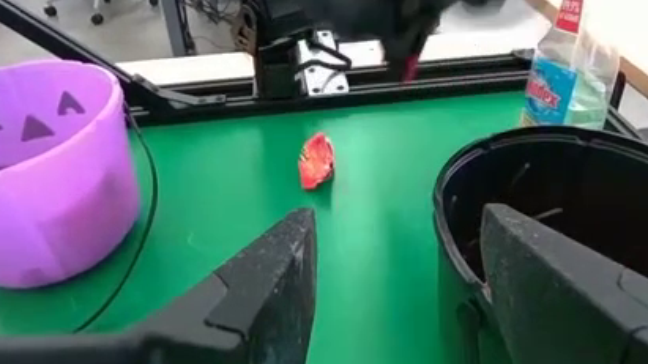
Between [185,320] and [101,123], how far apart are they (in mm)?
356

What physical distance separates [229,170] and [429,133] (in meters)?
0.23

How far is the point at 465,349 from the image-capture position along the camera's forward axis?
26.8cm

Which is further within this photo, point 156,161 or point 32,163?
point 156,161

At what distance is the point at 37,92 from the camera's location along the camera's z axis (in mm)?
477

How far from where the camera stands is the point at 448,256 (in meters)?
0.26

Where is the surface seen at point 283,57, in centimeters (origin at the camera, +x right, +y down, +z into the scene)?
(-4.7, -14.7, 59.5)

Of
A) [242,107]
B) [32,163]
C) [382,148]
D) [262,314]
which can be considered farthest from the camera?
[242,107]

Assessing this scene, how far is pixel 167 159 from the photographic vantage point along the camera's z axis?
57.0cm

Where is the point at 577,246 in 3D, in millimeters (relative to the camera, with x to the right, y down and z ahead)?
(42, 11, 82)

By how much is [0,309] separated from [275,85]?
13.71 inches

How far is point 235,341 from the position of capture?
0.195 feet

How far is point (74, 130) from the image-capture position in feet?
1.64

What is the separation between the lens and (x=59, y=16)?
3092 millimetres

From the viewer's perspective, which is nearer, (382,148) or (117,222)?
(117,222)

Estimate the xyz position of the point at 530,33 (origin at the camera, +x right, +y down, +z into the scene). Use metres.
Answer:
(0.310, -0.222, 0.739)

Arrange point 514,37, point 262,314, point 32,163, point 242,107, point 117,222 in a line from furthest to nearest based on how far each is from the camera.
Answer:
point 514,37 > point 242,107 > point 117,222 > point 32,163 > point 262,314

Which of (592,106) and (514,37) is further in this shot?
(514,37)

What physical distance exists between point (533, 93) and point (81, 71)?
0.43 m

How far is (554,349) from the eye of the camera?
7.6cm

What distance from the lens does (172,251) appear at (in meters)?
0.47

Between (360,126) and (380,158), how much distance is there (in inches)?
2.54

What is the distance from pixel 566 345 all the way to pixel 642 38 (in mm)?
816
